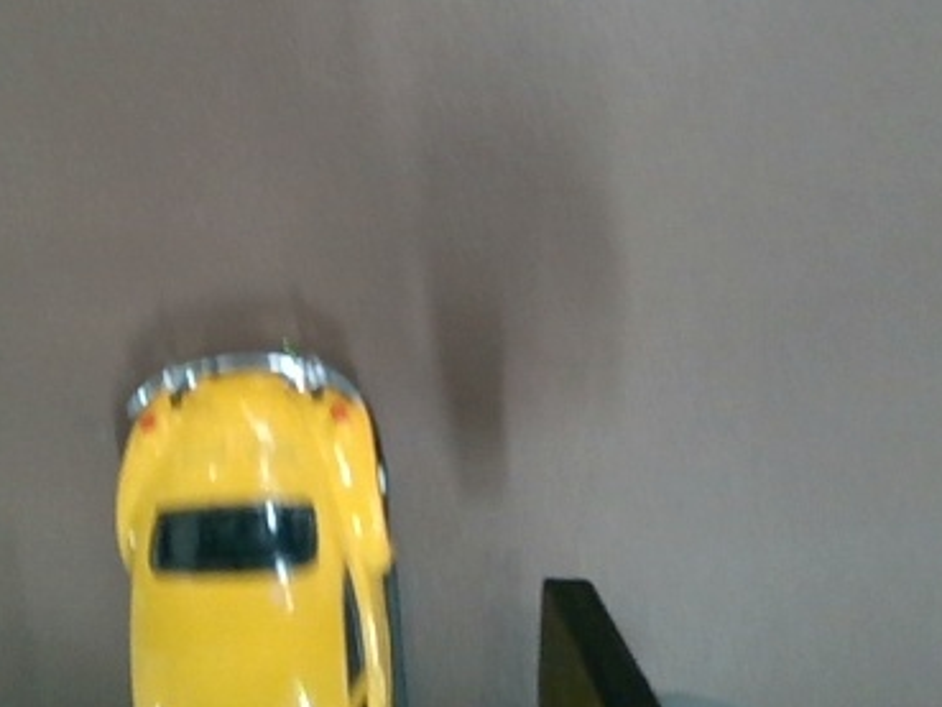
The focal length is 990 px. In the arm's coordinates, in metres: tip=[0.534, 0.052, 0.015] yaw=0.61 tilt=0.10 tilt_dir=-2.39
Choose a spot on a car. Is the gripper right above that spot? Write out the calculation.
Car: at (261, 644)
Where the gripper would land: (260, 600)
Gap right in the image ≈ 0.004 m
Gap up in the image ≈ 0.002 m
Image right, in the arm's axes = (cos(yaw), sin(yaw)) = (cos(0.61), sin(0.61)) = (0.820, 0.573)
Image up, in the arm's axes = (-sin(yaw), cos(yaw)) = (-0.573, 0.820)
Move = gap right × image right + gap up × image up = 0.004 × (0.820, 0.573) + 0.002 × (-0.573, 0.820) = (0.002, 0.004) m
Target = tip + move = (0.534, 0.052) + (0.002, 0.004) = (0.536, 0.056) m
Distance to move = √(0.002² + 0.004²) = 0.004 m
Lined up (within 0.02 m)? 0.004 < 0.02, so yes
